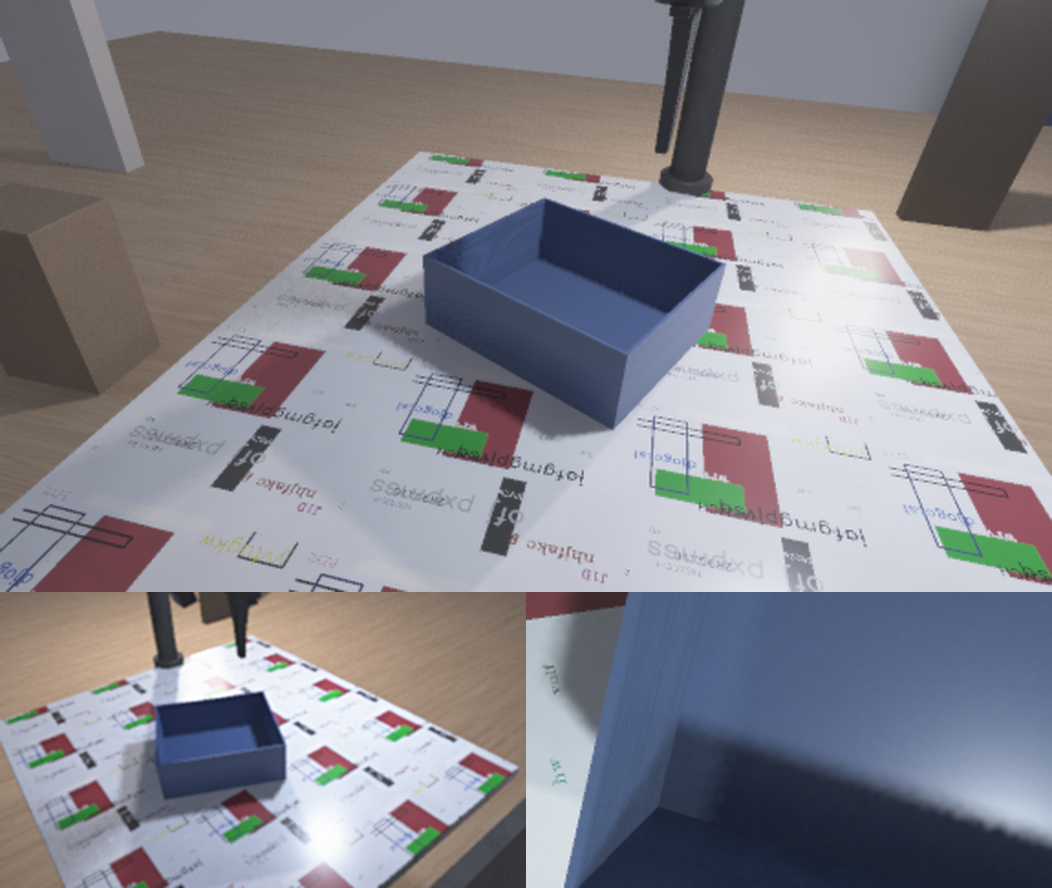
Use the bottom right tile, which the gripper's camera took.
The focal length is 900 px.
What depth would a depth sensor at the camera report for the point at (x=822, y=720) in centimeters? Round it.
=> ~34 cm
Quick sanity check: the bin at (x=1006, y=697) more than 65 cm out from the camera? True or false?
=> false
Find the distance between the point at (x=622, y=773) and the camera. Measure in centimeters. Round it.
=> ~30 cm
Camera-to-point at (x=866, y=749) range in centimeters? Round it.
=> ~34 cm
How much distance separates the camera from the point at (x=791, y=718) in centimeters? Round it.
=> ~34 cm
